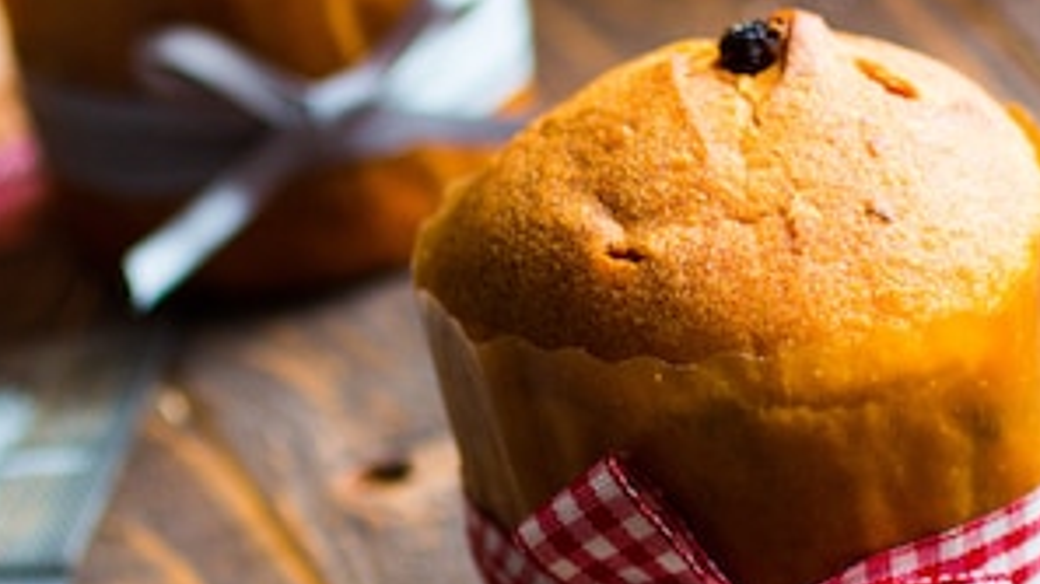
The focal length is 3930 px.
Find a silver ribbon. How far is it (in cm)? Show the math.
Pixel: (285, 113)
Edge pixels: (57, 173), (530, 33)
Apparent size = √((530 - 57)² + (173 - 33)²) = 493 px
Actual size ≈ 7.1 cm
Depth = focal length · actual size / apparent size = 3930 · 7.1 / 493 = 56.6 cm
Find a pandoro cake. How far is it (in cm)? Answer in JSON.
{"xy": [772, 354], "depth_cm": 43.8}
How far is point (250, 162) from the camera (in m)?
0.565
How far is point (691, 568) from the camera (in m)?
0.445
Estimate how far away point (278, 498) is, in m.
0.542
